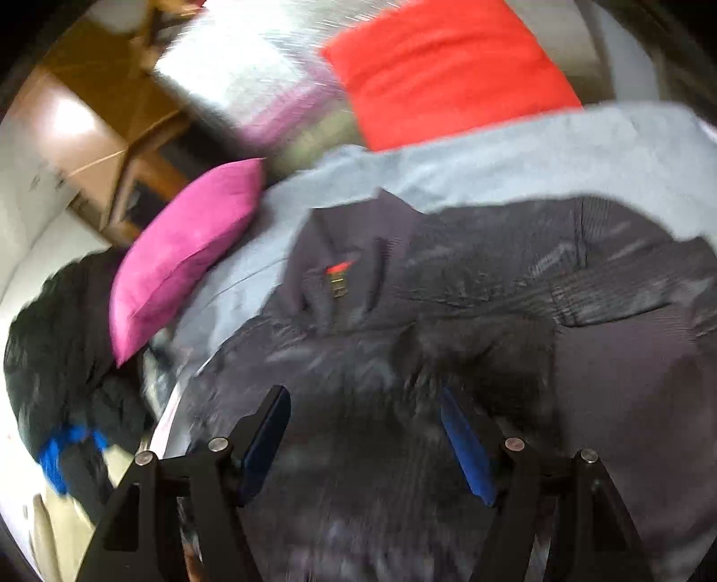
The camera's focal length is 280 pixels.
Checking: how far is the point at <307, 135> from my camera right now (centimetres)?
Roughly 60.4 centimetres.

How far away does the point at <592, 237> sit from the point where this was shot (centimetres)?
The point at <592, 237> sits about 11.0 centimetres away.

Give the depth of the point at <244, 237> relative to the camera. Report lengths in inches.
Maybe 13.9 inches.

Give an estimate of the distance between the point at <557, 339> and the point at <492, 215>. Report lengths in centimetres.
Approximately 9.6 centimetres.

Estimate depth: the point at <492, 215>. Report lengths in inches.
6.4 inches or so.

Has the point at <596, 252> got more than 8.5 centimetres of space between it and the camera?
Yes.

